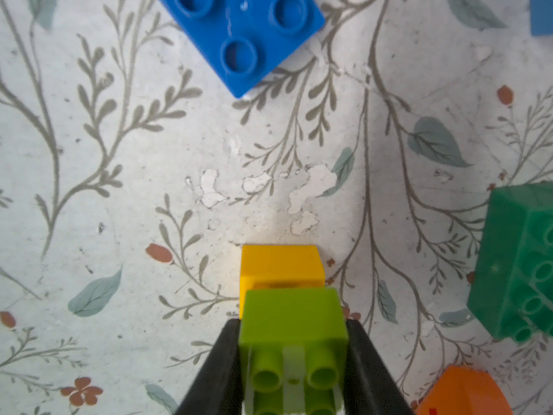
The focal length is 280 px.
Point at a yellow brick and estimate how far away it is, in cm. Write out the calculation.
Pixel: (280, 265)
Endpoints: (240, 280), (324, 280)
Span in pixels = 324 - 240 = 84 px
Actual span ≈ 3.2 cm
Distance from the camera = focal length · actual span / span in pixels = 280 · 3.2 / 84 = 10.7 cm
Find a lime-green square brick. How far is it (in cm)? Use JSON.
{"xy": [292, 322], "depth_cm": 8.6}
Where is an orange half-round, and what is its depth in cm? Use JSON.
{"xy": [468, 401], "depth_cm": 14.9}
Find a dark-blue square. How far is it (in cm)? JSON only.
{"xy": [240, 9], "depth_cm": 7.5}
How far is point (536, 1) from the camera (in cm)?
9.6
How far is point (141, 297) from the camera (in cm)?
12.2
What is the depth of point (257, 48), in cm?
7.9
